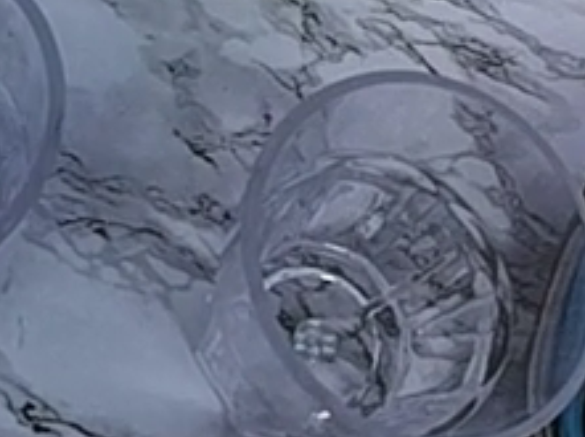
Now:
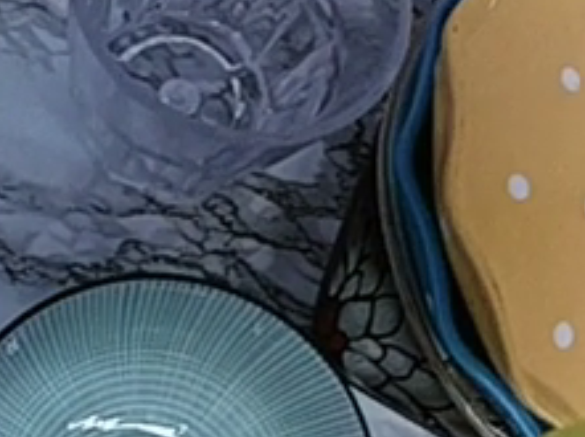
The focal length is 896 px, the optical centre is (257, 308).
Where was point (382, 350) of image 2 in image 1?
out of view
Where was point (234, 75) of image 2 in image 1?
[369, 310]
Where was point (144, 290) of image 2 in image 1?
out of view
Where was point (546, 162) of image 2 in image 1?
out of view
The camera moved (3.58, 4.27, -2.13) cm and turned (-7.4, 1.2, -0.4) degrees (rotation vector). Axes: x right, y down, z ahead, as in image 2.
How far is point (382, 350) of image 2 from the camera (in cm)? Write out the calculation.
In image 1: out of view, so can't triangulate
Depth by eye ≈ 26.7 cm
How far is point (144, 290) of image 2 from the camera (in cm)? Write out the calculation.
In image 1: out of view, so can't triangulate
Depth by eye ≈ 21.7 cm
